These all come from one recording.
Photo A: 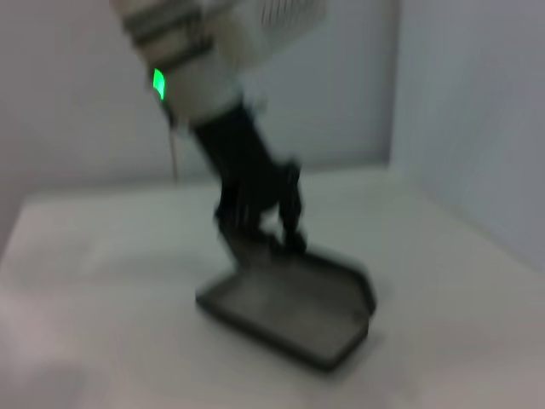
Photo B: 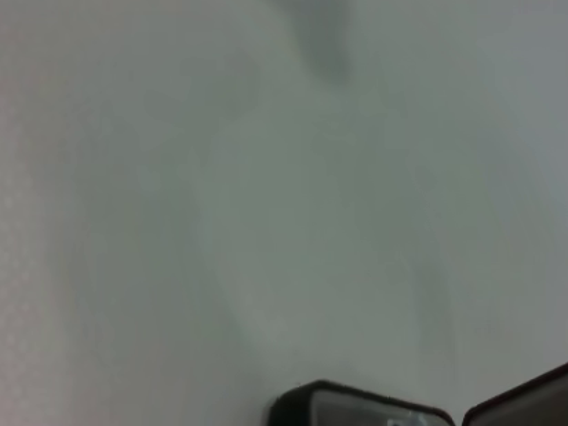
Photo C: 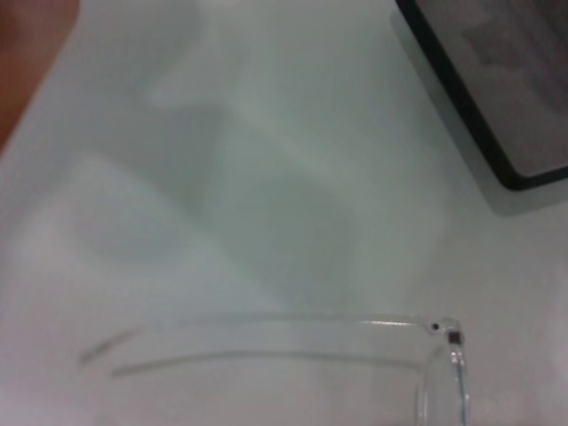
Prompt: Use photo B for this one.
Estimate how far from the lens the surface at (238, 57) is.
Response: about 9.6 inches

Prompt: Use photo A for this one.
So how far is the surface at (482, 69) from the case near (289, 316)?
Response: about 14.6 inches

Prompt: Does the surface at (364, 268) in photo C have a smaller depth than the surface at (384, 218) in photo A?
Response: yep

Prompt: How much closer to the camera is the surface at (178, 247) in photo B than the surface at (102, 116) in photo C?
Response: 3.7 inches

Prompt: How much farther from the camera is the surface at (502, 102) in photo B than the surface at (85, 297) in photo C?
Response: 4.3 inches

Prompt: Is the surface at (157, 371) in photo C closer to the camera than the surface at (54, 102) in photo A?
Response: yep

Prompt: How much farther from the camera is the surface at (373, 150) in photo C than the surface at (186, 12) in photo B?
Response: 3.3 inches

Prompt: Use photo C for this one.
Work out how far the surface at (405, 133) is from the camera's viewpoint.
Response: about 12.8 inches

